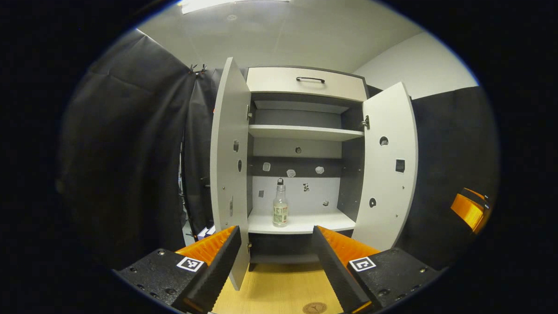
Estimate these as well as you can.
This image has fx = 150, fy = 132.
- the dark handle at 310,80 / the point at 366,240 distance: 0.721 meters
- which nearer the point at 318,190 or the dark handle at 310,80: the dark handle at 310,80
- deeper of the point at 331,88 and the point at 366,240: the point at 331,88
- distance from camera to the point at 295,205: 0.757 meters
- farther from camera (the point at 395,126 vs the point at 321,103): the point at 321,103
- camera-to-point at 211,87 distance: 0.805 meters
